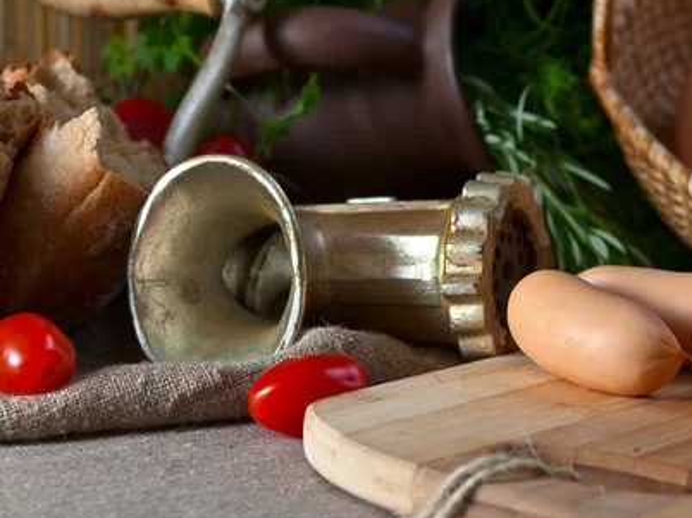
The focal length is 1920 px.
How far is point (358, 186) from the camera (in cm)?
114.1
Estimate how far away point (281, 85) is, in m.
1.130
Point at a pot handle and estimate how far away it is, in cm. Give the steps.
Pixel: (326, 42)
Edge pixels: (202, 47), (419, 40)
Size in pixels = √((419 − 202)² + (47 − 40)²) = 217 px
True size ≈ 11.9 cm
Depth = focal length × true size / size in pixels = 1920 × 11.9 / 217 = 105.3 cm
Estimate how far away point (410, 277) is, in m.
0.900
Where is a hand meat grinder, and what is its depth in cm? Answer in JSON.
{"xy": [281, 248], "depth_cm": 93.9}
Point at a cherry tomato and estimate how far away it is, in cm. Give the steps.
Pixel: (302, 389)
Edge pixels: (252, 412), (360, 363)
Size in pixels = √((360 − 252)² + (412 − 363)²) = 119 px
True size ≈ 5.0 cm
Depth = focal length × true size / size in pixels = 1920 × 5.0 / 119 = 80.7 cm
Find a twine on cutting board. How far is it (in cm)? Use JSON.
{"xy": [474, 479], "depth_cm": 68.2}
